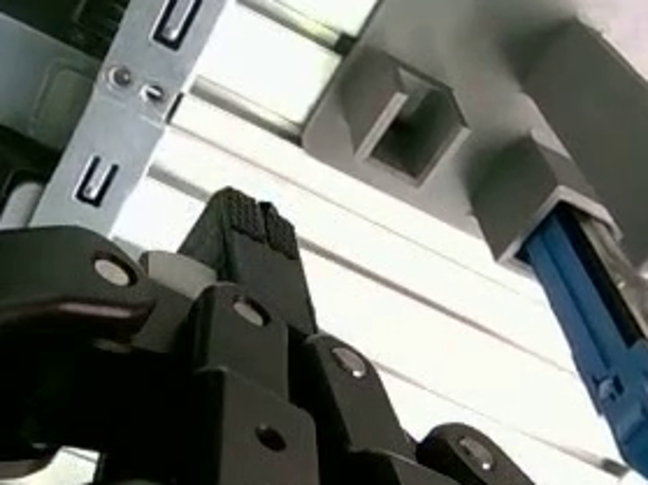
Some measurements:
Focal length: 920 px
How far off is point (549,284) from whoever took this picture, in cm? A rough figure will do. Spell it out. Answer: Thirty-three centimetres.
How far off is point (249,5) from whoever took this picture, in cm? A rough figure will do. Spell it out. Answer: Thirty-four centimetres.
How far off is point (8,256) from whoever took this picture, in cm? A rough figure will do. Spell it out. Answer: Ten centimetres.
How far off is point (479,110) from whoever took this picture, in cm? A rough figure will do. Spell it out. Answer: Thirty-seven centimetres.
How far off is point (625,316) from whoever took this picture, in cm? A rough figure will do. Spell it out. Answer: Twenty-nine centimetres.
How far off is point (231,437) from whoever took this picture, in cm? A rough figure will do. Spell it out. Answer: Nine centimetres.
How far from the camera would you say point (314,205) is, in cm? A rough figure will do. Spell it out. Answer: Thirty-nine centimetres.
